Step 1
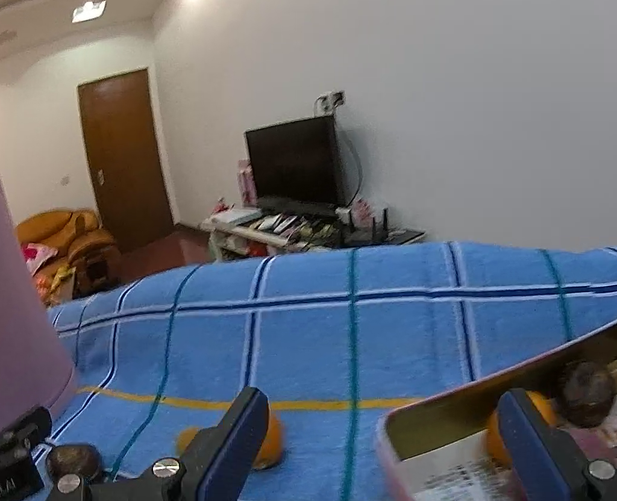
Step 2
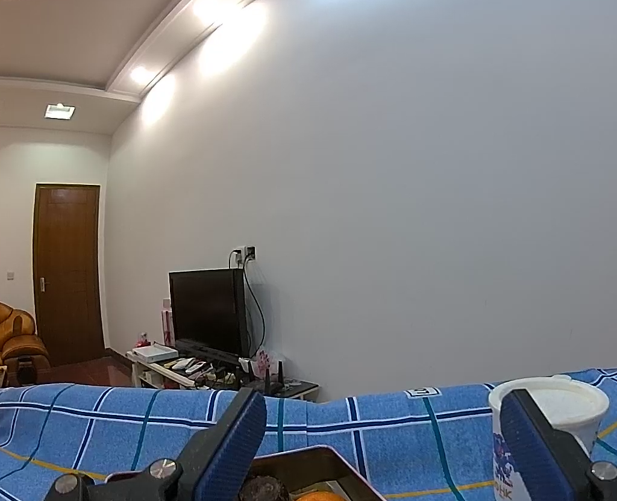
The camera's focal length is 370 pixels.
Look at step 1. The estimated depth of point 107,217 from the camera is 3.9 meters.
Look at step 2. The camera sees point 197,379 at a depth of 1.7 meters.
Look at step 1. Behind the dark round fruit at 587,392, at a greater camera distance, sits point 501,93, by 0.9 meters.
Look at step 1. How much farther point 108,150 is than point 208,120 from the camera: 0.8 meters.
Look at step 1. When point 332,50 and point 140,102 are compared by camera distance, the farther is point 140,102.
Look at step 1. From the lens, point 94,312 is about 0.4 meters away.
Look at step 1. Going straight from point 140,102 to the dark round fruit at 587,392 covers 4.7 meters.
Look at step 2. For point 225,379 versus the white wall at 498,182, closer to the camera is the white wall at 498,182.
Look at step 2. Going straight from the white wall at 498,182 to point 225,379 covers 1.4 meters.
